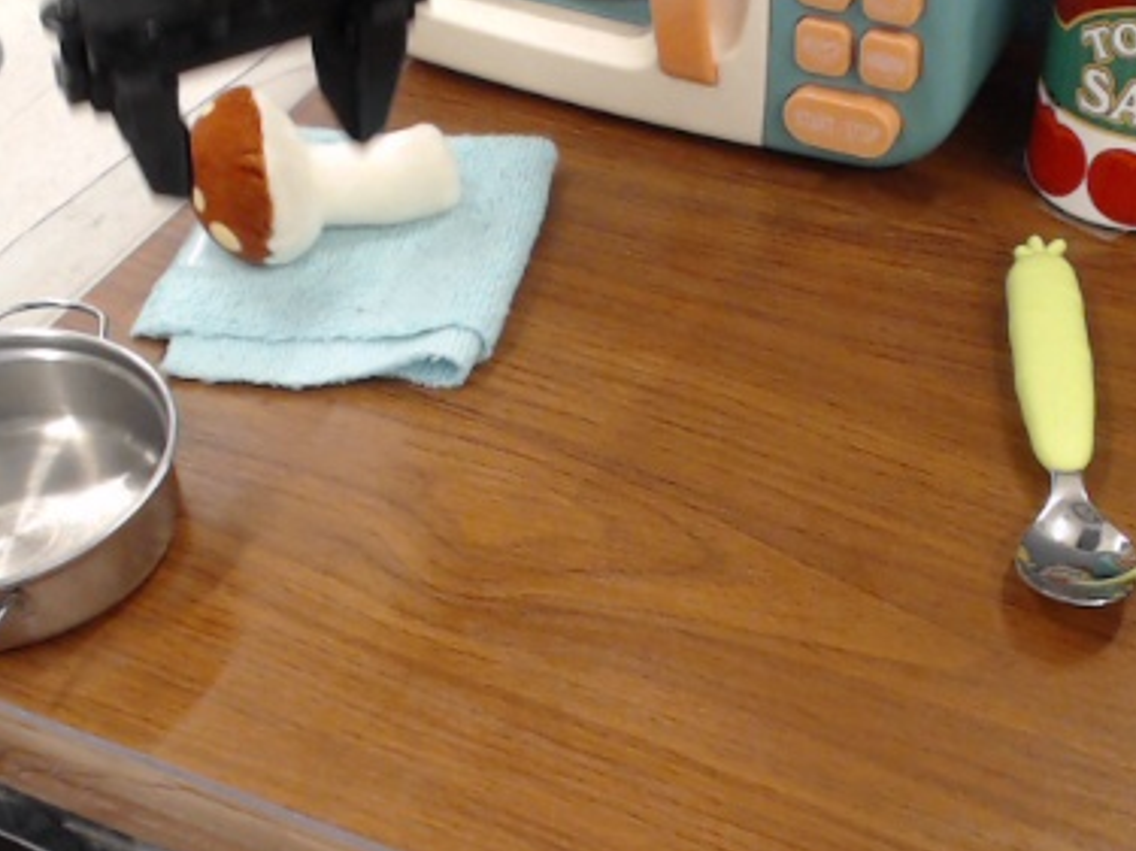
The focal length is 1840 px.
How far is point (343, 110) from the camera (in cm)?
53.0
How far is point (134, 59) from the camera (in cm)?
46.6
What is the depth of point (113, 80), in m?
0.464
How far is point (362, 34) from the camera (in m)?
0.491
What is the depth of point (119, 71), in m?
0.463
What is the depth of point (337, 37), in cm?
51.4
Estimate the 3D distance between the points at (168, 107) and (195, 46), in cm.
1.8
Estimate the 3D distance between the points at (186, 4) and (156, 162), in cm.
4.8
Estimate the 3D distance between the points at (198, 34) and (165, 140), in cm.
2.9
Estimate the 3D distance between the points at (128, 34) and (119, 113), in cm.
2.0
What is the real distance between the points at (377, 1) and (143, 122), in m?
0.069
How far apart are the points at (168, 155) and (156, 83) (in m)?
0.027
